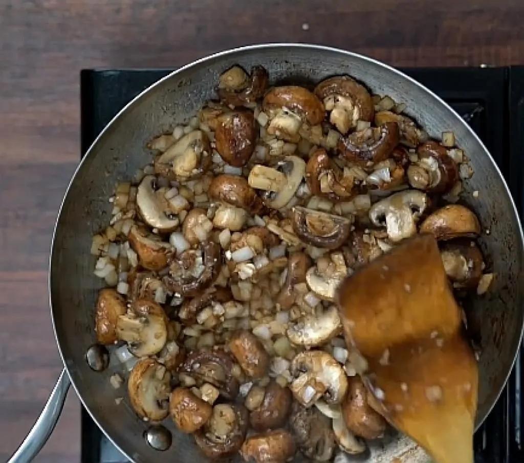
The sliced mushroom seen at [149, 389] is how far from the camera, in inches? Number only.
26.1

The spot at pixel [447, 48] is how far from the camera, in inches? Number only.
27.4

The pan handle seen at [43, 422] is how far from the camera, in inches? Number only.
24.2

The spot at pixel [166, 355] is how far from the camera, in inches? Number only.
26.5

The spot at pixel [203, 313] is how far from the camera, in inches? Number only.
26.2

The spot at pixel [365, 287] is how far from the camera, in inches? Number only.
22.8

